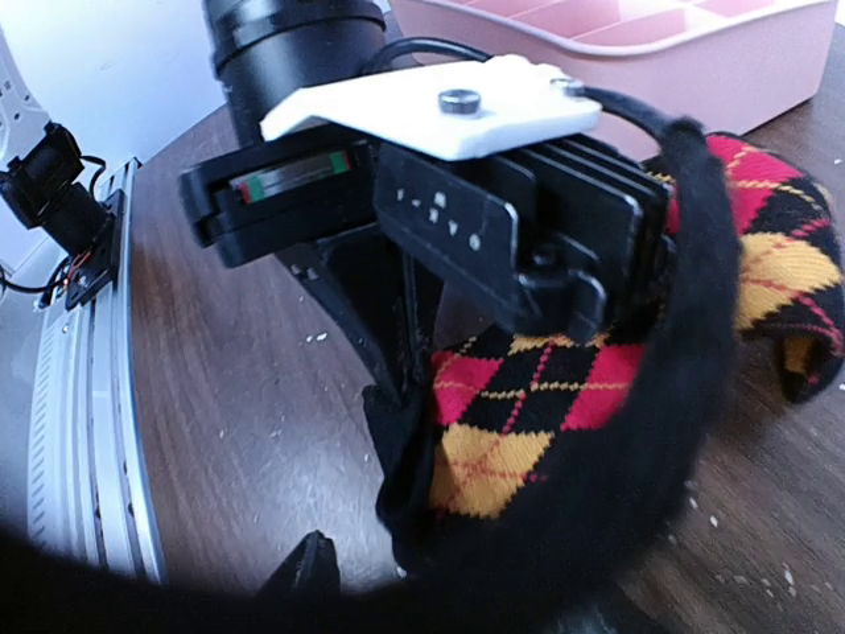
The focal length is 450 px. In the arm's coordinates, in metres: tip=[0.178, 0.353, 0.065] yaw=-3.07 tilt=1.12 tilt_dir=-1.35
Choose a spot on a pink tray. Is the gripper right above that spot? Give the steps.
Pink tray: pixel (726, 62)
Going straight down, the gripper lands at: (483, 573)
Gap right in the picture ≈ 0.151 m
Gap up in the picture ≈ 0.171 m
Picture right, in the arm's axes = (cos(yaw), sin(yaw)) = (cos(-3.07), sin(-3.07)) = (-0.997, -0.072)
Picture up, in the arm's axes = (-sin(yaw), cos(yaw)) = (0.072, -0.997)
Move = gap right × picture right + gap up × picture up = 0.151 × (-0.997, -0.072) + 0.171 × (0.072, -0.997) = (-0.138, -0.181) m
Goal = tip + move = (0.178, 0.353) + (-0.138, -0.181) = (0.040, 0.172) m
Length of the move = √((-0.138)² + (-0.181)²) = 0.228 m
Lined up (within 0.02 m)? 0.228 ≥ 0.02, so no
